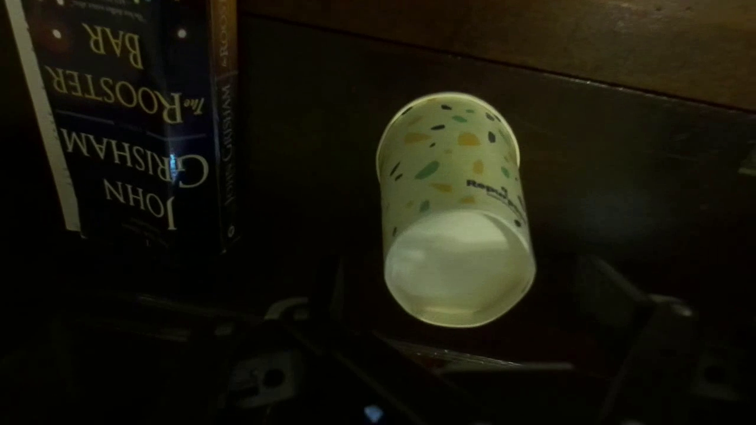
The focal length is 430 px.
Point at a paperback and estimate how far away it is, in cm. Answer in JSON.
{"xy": [136, 117], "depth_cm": 24.1}
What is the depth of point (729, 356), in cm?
11.2
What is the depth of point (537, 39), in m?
0.235
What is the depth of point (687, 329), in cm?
11.0
